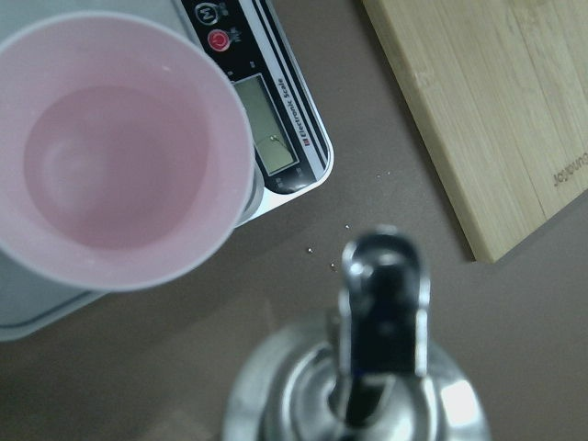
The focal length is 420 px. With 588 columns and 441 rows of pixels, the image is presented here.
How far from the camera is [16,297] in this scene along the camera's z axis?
0.181 m

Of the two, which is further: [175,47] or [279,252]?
[279,252]

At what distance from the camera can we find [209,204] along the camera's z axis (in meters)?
0.153

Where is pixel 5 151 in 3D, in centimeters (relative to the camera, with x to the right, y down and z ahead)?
(-9.2, -2.2, 13.5)

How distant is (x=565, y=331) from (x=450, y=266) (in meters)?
0.140

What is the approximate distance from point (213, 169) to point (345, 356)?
81 mm

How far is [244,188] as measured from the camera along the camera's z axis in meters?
0.131

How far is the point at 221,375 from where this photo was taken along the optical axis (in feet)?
0.828

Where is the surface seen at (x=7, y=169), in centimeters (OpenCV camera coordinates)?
(-9.3, -1.6, 13.7)

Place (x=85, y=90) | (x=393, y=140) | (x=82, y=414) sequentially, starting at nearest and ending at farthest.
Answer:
(x=85, y=90) → (x=82, y=414) → (x=393, y=140)

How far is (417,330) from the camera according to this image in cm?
13.0

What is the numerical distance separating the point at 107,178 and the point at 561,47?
1.147ft

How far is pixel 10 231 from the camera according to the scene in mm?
116

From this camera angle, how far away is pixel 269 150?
241 mm

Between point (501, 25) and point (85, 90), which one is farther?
point (501, 25)

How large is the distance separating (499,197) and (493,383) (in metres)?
0.147

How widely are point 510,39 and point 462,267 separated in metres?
0.174

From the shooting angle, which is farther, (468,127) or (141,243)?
(468,127)

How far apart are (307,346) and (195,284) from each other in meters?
0.074

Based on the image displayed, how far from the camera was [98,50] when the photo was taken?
13.1 cm

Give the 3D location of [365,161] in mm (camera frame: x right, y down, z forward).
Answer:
(47, -39, 288)

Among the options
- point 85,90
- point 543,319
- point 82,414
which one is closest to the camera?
point 85,90

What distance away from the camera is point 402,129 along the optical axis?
299mm
